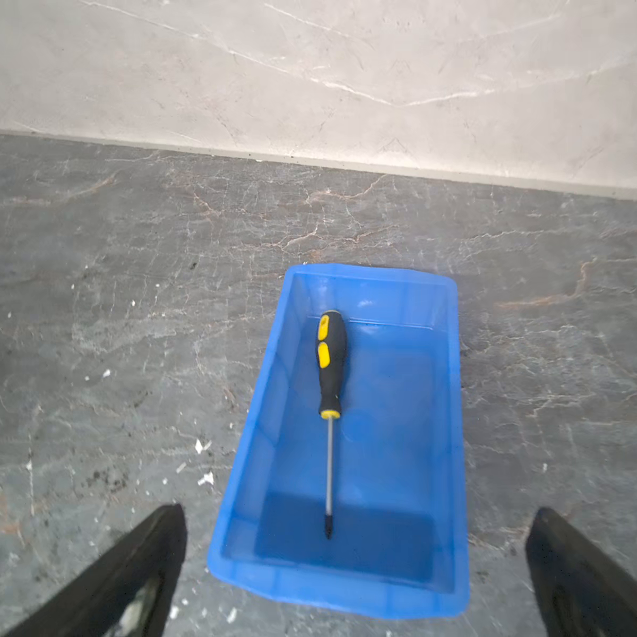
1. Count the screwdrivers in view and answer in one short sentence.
There is one screwdriver.
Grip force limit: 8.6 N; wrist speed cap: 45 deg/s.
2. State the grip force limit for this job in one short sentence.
The grip force limit is 8.6 N.
3. Ignoring left-right and up-down, how far ahead of the fingers along the gripper's pointing direction is the bin at [457, 441]? (Unit: inches)
Approximately 3.6 in.
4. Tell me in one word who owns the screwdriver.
Unknown
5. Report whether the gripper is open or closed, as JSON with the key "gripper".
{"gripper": "open"}
